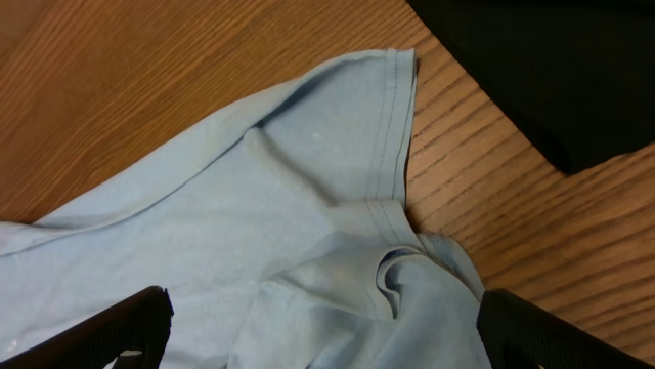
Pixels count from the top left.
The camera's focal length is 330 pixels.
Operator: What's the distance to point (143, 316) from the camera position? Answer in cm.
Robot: 8.1 centimeters
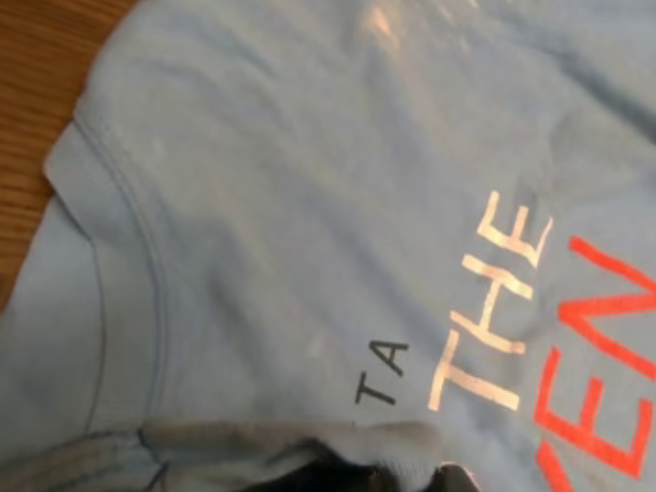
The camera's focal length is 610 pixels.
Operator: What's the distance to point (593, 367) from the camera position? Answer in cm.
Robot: 22.9 centimeters
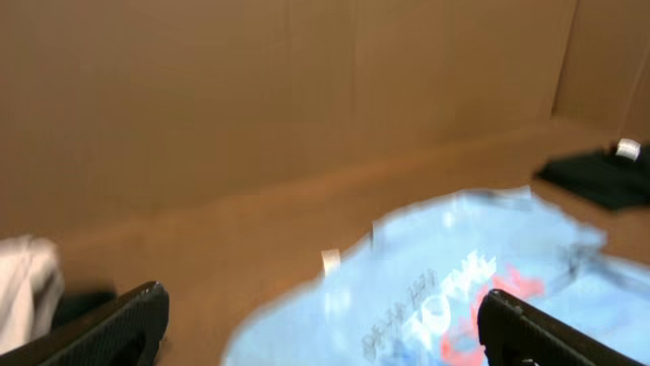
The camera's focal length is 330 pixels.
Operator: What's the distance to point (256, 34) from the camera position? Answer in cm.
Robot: 52.9 centimeters
